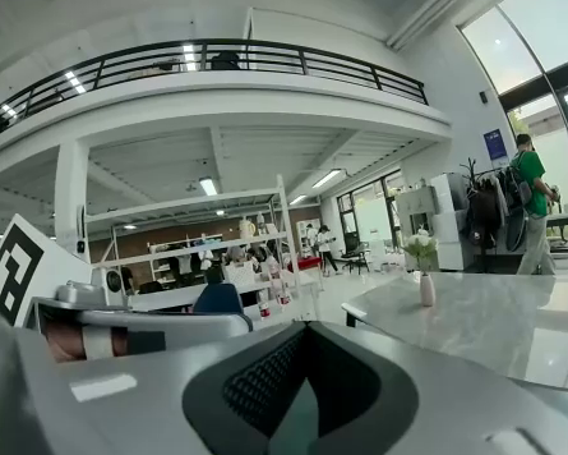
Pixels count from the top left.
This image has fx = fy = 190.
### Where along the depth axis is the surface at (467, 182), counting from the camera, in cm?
around 260.4 cm

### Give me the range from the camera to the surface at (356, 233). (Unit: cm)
around 499.6 cm

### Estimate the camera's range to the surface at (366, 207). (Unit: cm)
around 487.5 cm

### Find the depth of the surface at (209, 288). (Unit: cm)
around 159.0 cm

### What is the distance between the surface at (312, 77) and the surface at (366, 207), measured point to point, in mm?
around 3768 mm

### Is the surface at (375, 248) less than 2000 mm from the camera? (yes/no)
no

